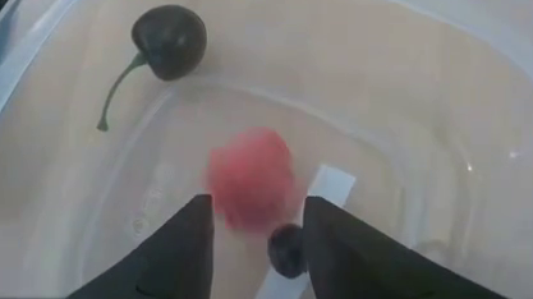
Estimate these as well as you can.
The tupperware at x=481, y=63 - up or down from the gripper's centerline in the wrist image? Tell me briefly.
Shift up, then it points at the tupperware at x=481, y=63.

Right or left: which way to slide the gripper toward the tupperware at x=481, y=63? Tell me briefly.
Right, that's it.

How much more forward travel do the fingers need to be level with the tupperware at x=481, y=63? Answer in inches. Tell me briefly.
1.5 inches along the approach axis.

